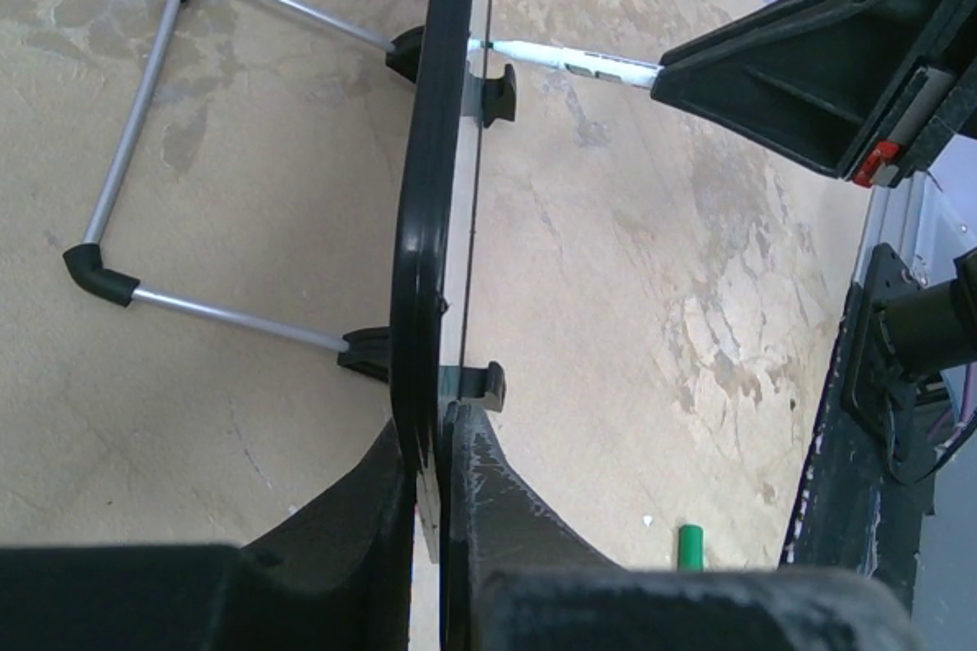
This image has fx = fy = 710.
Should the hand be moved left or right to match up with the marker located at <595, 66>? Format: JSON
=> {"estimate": "right"}
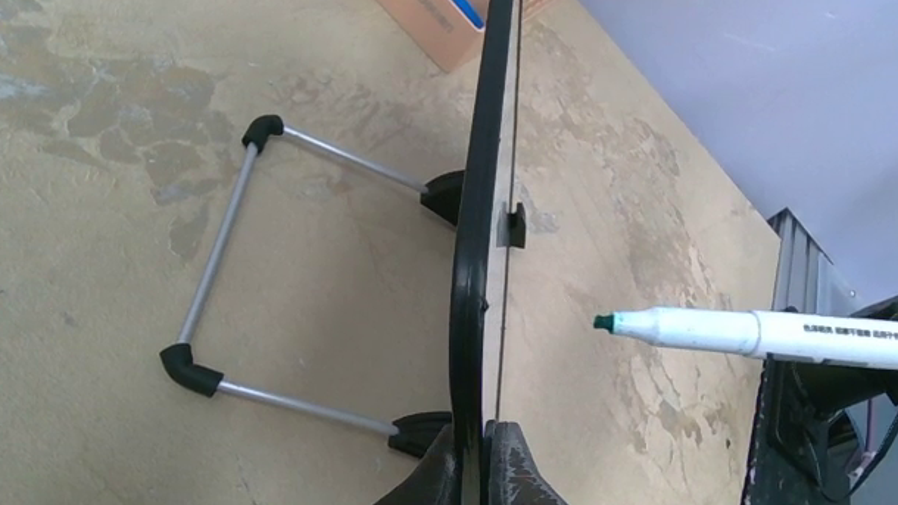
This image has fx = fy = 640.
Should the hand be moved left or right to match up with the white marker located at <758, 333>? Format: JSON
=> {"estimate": "right"}
